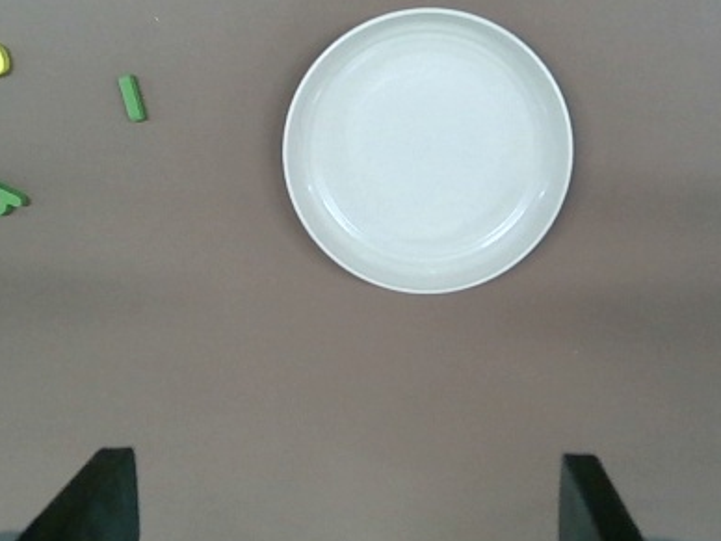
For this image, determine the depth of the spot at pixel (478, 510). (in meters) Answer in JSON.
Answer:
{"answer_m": 0.60}
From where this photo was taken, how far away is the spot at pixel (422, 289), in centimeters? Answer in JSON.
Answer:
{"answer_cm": 52}
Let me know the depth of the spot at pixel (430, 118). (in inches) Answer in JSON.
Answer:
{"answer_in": 20}
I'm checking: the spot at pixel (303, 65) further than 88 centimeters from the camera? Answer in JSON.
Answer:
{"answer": false}
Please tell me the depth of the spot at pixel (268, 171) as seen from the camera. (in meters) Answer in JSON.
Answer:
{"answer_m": 0.52}
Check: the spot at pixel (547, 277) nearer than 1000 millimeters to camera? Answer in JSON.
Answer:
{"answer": true}
